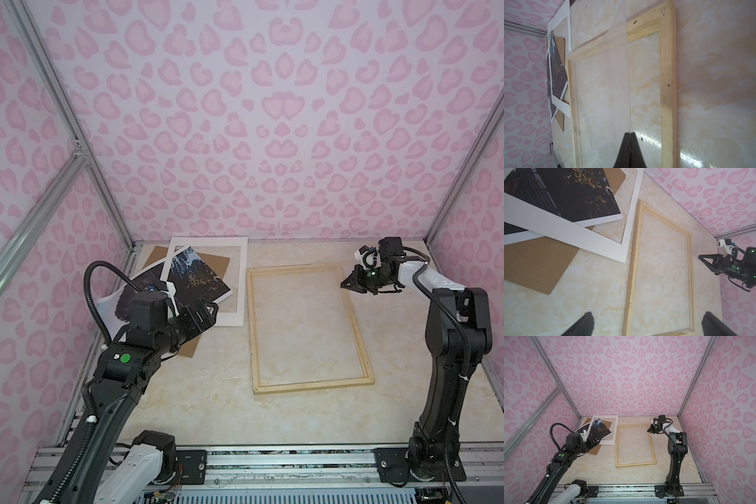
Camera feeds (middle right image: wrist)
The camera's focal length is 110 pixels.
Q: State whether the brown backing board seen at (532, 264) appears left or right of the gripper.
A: left
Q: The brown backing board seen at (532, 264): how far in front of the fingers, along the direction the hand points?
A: 13.0 cm
